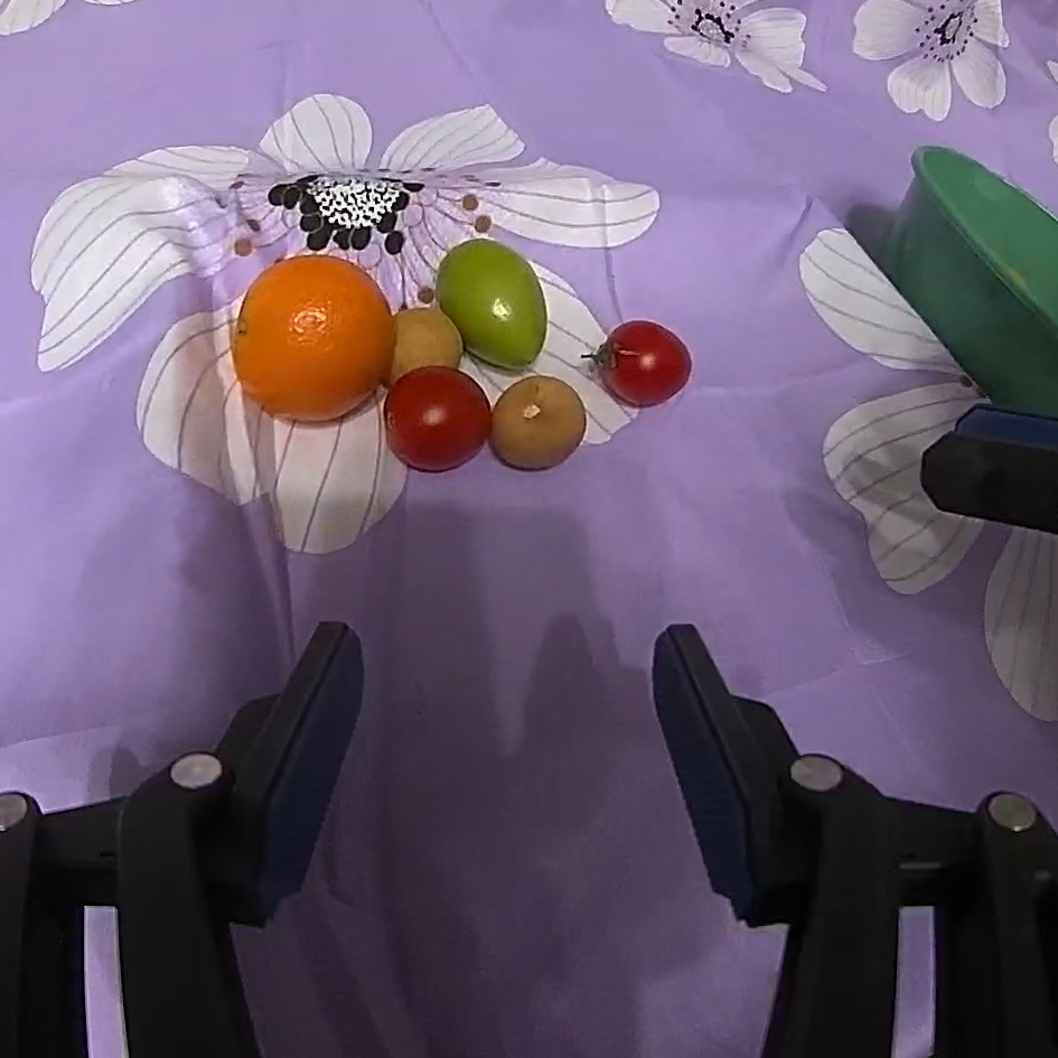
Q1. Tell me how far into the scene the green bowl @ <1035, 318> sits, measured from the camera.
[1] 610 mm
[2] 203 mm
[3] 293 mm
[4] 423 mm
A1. 2

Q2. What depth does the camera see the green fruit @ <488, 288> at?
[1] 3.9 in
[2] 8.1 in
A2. 2

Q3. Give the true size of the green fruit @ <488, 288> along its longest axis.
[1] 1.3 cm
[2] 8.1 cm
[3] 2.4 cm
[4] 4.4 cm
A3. 4

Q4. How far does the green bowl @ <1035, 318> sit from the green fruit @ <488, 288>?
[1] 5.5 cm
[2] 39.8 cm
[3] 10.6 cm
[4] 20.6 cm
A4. 4

